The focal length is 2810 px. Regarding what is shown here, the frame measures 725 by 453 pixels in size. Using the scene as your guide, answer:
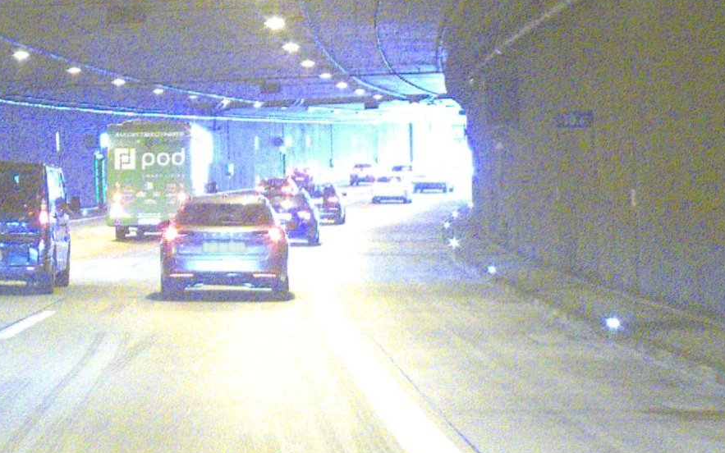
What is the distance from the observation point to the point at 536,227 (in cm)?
5729

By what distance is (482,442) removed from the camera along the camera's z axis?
682 inches

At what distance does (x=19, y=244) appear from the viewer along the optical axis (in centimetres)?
3948

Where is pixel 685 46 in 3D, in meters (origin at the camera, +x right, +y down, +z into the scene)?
(3.68, -2.05, 32.39)

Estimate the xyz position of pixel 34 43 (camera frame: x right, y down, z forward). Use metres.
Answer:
(-8.00, -4.46, 68.27)

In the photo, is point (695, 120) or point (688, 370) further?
point (695, 120)

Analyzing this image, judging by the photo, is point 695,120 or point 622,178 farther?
point 622,178

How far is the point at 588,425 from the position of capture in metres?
18.7

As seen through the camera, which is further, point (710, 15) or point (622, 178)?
point (622, 178)

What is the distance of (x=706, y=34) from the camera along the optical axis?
30.7 metres

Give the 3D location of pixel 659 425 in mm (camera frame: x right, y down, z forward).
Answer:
(1959, 1307, 18733)

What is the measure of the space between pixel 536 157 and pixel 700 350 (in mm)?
31614

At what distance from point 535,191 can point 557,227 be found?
4574mm

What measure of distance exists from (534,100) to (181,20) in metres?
11.6

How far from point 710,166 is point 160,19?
25897mm

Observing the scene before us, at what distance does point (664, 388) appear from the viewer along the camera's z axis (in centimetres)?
2236

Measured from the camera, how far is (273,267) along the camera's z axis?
38.0 metres

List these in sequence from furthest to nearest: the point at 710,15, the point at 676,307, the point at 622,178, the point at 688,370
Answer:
1. the point at 622,178
2. the point at 676,307
3. the point at 710,15
4. the point at 688,370

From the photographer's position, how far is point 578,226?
46.3 meters

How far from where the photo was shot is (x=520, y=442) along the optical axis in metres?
17.3

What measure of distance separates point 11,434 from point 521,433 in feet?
10.7

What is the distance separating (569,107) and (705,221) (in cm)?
1531

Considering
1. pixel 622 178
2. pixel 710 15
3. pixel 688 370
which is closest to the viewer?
pixel 688 370
